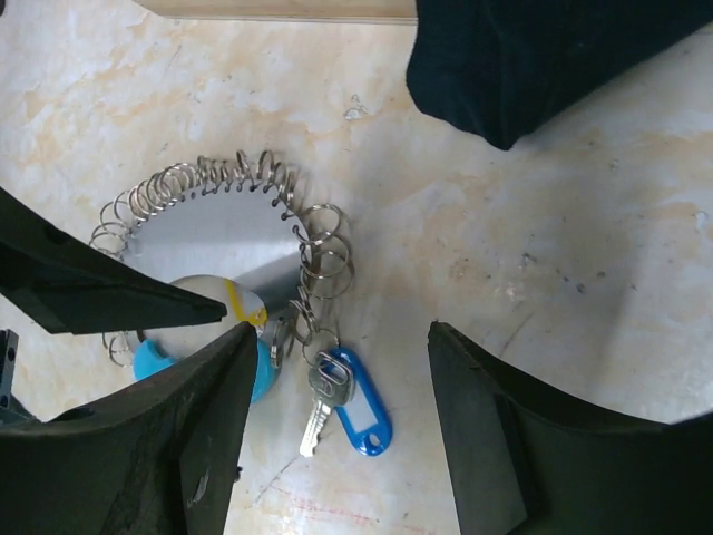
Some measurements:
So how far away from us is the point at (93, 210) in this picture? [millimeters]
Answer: around 310 mm
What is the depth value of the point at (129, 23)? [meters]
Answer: around 0.295 m
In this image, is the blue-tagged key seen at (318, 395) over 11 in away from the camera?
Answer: no
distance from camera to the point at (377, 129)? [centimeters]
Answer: around 19.2 cm
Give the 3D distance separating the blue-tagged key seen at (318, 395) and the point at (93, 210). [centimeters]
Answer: around 22.7 cm
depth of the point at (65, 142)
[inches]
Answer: around 13.2 in
